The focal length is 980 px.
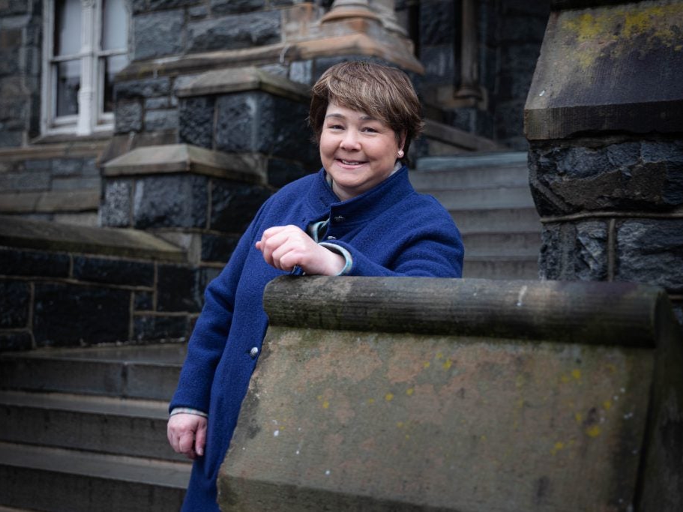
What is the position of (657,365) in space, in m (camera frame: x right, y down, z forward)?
(0.47, 0.16, 1.44)

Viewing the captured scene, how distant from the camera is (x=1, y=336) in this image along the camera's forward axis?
16.9 feet

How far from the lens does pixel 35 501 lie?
13.3 ft

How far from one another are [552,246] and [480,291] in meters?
1.39

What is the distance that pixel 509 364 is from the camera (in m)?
1.54

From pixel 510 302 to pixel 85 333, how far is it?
448 cm

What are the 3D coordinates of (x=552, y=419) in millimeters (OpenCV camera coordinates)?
(317, 245, 1463)

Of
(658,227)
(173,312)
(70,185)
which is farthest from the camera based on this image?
(70,185)

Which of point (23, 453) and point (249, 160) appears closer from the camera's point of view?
point (23, 453)

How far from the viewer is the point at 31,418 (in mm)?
4553

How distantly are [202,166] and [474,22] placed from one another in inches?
184

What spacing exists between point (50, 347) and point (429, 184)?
2866mm

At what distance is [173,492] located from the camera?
3.71m

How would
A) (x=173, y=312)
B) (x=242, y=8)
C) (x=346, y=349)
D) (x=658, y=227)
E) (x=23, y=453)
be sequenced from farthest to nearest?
(x=242, y=8)
(x=173, y=312)
(x=23, y=453)
(x=658, y=227)
(x=346, y=349)

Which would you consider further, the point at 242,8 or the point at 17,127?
the point at 17,127

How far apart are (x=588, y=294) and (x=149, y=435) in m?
3.00

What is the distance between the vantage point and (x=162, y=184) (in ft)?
20.9

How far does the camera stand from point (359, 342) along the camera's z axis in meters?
1.68

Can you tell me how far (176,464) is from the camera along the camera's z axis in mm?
4038

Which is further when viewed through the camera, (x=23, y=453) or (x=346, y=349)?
(x=23, y=453)

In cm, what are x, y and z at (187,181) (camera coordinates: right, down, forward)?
(-99, -47, 624)

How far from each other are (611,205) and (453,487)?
146cm

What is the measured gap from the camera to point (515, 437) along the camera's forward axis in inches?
58.2
